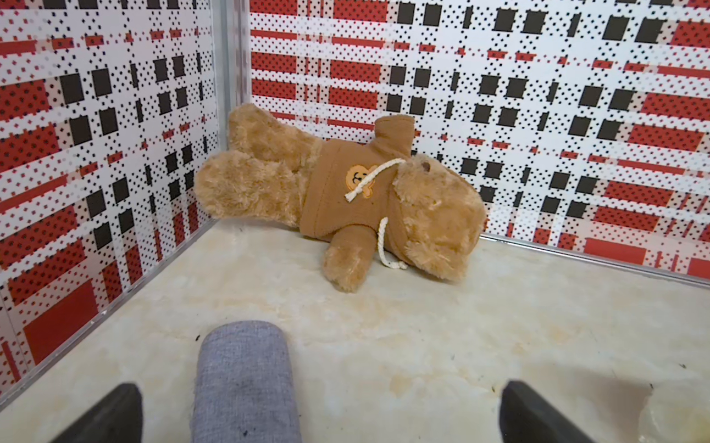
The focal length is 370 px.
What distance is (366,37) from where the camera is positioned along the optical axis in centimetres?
45.1

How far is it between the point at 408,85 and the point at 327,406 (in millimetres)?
361

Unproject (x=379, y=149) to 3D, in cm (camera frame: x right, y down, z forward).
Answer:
(2.6, -7.9, 43.0)

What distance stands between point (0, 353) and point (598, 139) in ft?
2.072

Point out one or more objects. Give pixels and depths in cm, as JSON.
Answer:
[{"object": "grey case", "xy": [241, 413], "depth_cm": 21.8}]

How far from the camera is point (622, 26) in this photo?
1.336 feet

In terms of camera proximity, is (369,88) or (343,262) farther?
(369,88)

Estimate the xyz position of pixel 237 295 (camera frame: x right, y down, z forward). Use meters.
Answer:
(-0.113, 0.065, 0.348)

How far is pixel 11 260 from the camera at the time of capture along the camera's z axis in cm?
26.4

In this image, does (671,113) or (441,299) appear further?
(671,113)

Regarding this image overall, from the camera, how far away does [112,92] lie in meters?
0.316

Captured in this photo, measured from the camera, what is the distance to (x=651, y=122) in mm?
451

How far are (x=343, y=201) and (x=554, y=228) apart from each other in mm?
314

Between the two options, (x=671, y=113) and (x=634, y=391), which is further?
(x=671, y=113)

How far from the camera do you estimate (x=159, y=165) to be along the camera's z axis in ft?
1.310

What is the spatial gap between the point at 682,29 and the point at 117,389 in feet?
1.796

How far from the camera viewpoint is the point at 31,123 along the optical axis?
0.830ft

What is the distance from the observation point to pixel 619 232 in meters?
0.519
